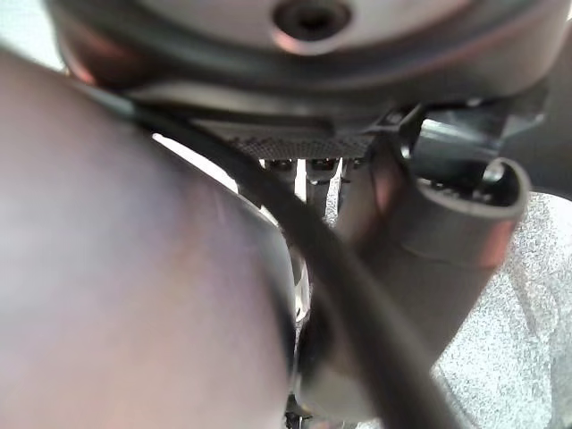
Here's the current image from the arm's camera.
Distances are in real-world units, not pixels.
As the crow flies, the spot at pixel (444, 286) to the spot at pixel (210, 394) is 6.3 centimetres.
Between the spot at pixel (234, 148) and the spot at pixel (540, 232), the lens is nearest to the spot at pixel (234, 148).
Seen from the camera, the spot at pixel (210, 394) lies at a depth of 6.4 centimetres.
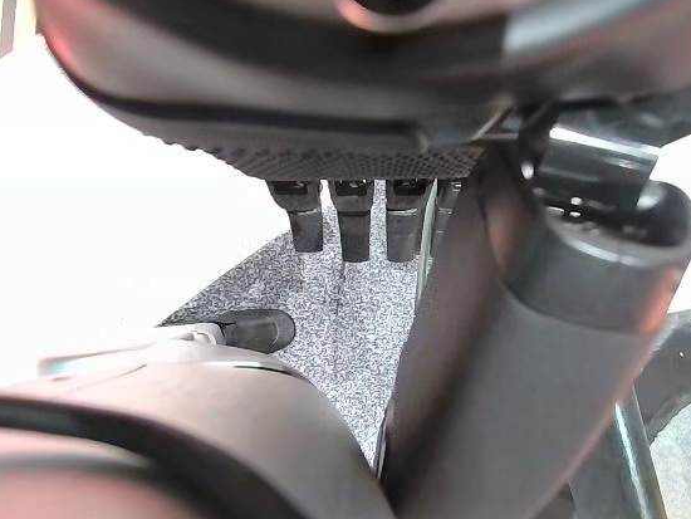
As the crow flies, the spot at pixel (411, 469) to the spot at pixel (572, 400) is 4.1 centimetres.
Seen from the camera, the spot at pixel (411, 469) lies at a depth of 8.4 centimetres.
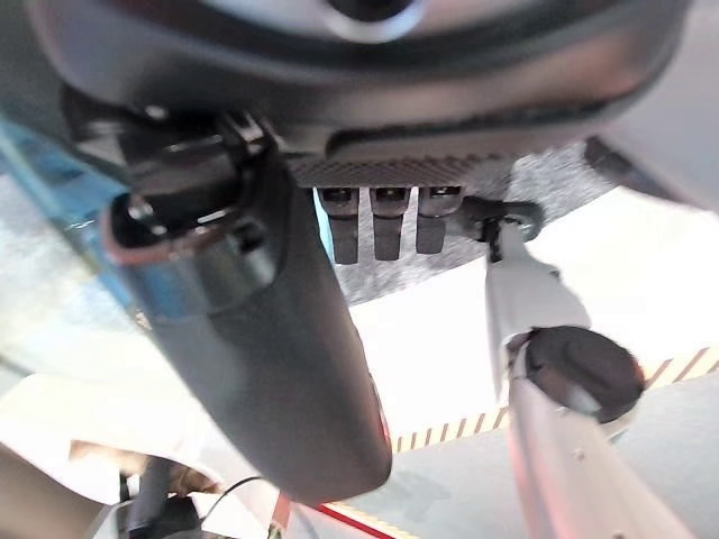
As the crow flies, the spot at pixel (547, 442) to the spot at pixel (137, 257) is 30.4 centimetres.
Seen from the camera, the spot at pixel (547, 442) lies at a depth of 26.2 centimetres.
